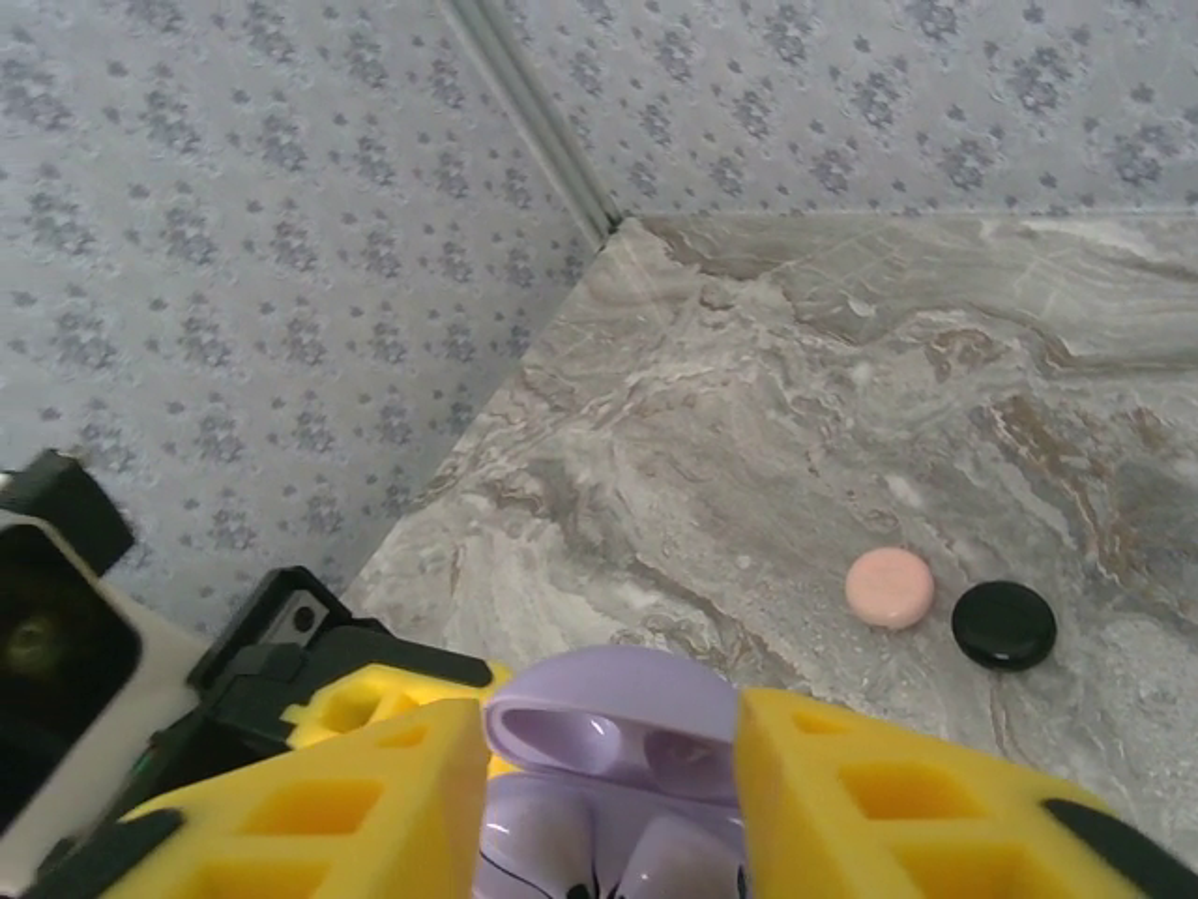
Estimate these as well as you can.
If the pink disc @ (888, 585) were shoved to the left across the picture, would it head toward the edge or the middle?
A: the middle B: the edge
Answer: A
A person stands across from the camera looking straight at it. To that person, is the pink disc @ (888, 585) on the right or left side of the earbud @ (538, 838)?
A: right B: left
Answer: B
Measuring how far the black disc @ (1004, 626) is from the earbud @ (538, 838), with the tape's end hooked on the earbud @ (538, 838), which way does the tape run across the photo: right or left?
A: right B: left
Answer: A
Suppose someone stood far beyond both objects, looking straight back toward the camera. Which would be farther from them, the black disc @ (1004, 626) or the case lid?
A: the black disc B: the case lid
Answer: B
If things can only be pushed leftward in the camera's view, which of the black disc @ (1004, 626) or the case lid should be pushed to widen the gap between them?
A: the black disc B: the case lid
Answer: B
